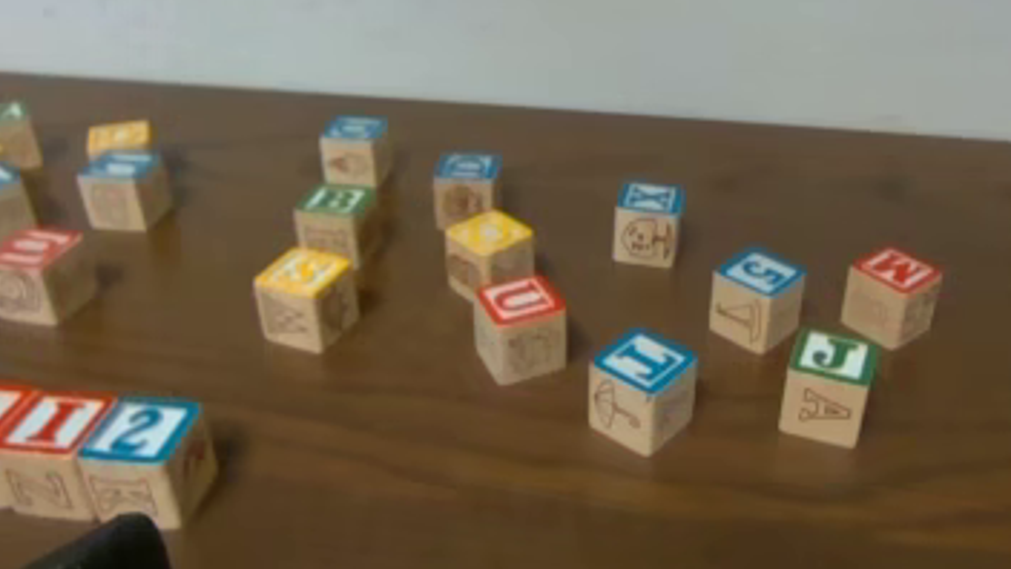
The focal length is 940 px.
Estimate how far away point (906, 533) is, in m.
0.319
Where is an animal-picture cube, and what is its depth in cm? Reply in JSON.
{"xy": [145, 461], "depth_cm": 29.2}
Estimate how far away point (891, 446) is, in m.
0.355
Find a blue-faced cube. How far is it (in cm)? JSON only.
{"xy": [650, 208], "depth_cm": 44.8}
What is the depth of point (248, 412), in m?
0.362
